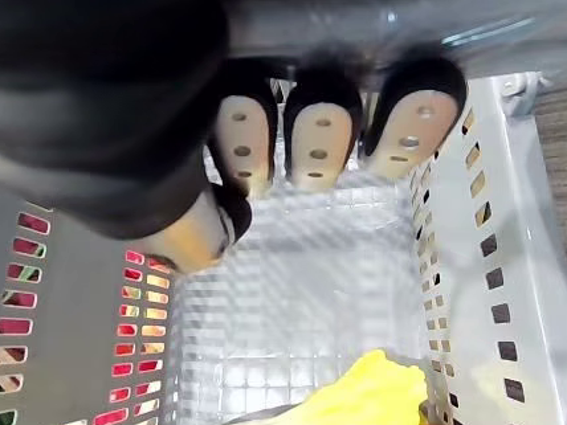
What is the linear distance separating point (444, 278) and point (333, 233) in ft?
0.380

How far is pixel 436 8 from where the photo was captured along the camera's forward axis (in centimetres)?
7.1

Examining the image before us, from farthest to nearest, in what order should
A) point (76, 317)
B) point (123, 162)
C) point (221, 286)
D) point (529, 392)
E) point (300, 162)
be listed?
point (221, 286)
point (76, 317)
point (529, 392)
point (300, 162)
point (123, 162)

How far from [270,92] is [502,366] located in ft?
0.542

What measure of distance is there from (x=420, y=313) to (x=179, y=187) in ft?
0.916

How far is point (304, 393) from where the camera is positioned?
318mm

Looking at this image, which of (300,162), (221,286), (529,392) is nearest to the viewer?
(300,162)

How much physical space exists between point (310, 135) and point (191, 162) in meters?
0.027

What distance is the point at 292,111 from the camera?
8.3 cm

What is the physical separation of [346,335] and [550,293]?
194mm

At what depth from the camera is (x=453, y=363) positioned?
0.796 ft

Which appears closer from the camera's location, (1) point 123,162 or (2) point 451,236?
(1) point 123,162

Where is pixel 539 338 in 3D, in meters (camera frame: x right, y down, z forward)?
(0.091, 0.045, 0.151)

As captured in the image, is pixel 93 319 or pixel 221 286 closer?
pixel 93 319

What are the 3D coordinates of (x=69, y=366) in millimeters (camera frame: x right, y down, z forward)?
(-129, 93, 232)

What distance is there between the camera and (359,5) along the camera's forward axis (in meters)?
0.073

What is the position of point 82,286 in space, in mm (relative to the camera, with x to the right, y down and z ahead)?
(-123, 45, 236)

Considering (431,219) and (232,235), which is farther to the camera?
(431,219)

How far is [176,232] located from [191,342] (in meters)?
0.278

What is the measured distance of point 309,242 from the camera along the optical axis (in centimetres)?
35.5

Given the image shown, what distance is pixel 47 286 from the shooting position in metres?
0.211

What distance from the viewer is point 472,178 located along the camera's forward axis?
20.1cm

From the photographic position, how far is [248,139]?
0.299 feet
